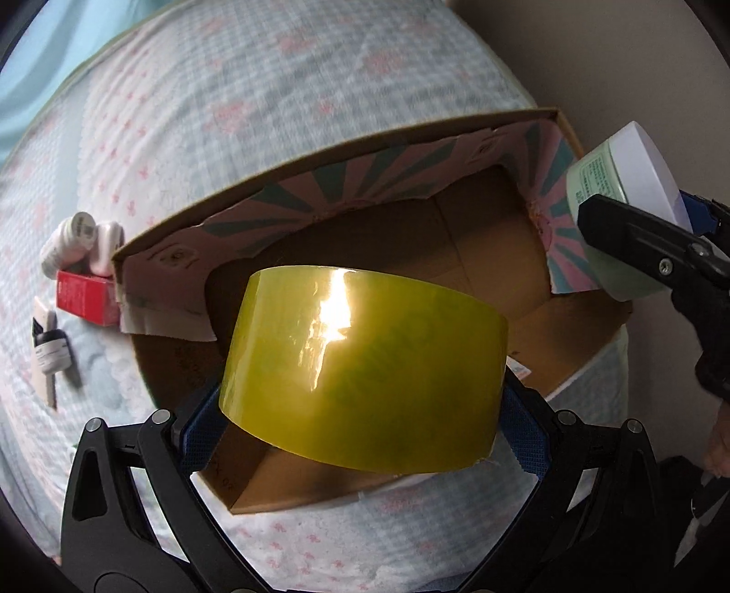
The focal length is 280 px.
Report the depth value at the open cardboard box near (x=493, y=247).
=> 19.4 cm
which one is more distant point (x=335, y=233) or point (x=446, y=422)
=> point (x=335, y=233)
Estimate how far from the lens the yellow tape roll near (x=365, y=370) is.
=> 6.2 cm
Checking: how far is the open cardboard box near (x=493, y=247) from the yellow tape roll near (x=365, y=370)?
=> 17.1 cm
How much distance separates the camera from point (x=501, y=461)?
=> 18.7 cm
For this image, determine the depth of point (x=231, y=256).
=> 17.4 cm
Please report the distance between the lens and point (x=132, y=371).
=> 18.1 cm
